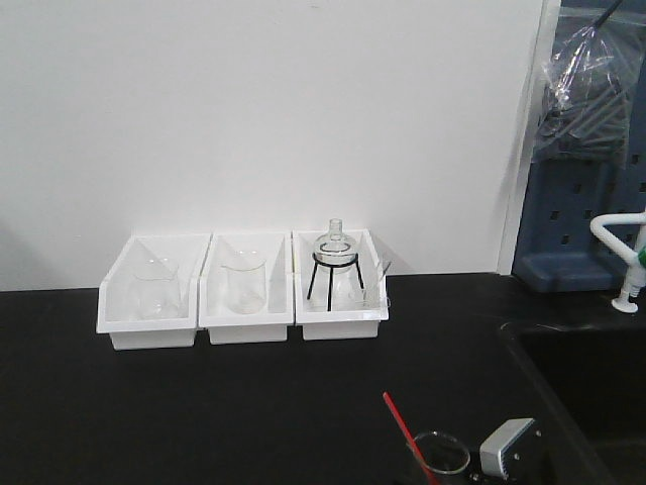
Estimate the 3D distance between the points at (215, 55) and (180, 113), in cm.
12.2
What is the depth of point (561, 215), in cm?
101.2
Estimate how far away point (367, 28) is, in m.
0.860
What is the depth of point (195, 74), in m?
0.874
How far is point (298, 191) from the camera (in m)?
0.973
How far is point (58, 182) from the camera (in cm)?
92.8
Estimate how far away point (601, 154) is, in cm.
89.5
